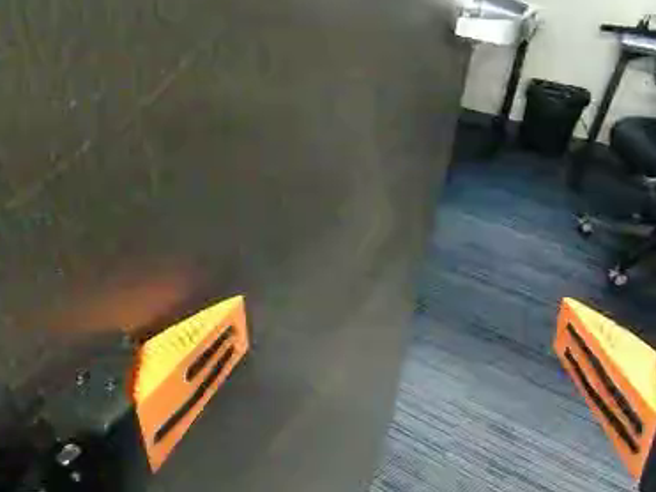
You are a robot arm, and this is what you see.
Estimate the dark bin at (556,105)'s real width, not how big it looks in the image. -> 1.0 ft
Depth to the dark bin at (556,105), please. -> 8.2 ft
